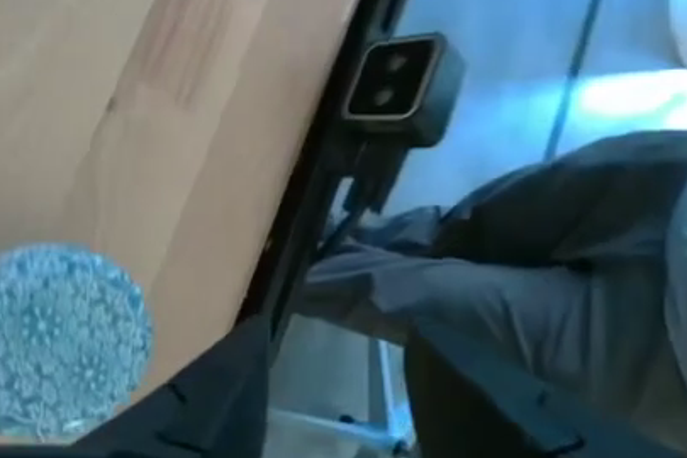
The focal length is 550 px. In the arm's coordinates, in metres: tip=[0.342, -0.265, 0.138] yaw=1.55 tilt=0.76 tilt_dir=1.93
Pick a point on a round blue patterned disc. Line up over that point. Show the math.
Round blue patterned disc: at (48, 341)
Spot straight below the gripper: (123, 283)
Gap right in the picture ~ -0.026 m
Gap up in the picture ~ -0.015 m
Picture right, in the arm's axes = (cos(yaw), sin(yaw)) = (cos(1.55), sin(1.55)) = (0.021, 1.000)
Picture up, in the arm's axes = (-sin(yaw), cos(yaw)) = (-1.000, 0.021)
Move = gap right * picture right + gap up * picture up = -0.026 * (0.021, 1.000) + (-0.015) * (-1.000, 0.021) = (0.014, -0.026) m
New position = tip + move = (0.342, -0.265) + (0.014, -0.026) = (0.356, -0.291) m
Length of the move = sqrt(0.014**2 + (-0.026)**2) = 0.030 m
Lined up already (within 0.02 m)? 0.030 >= 0.02, so no
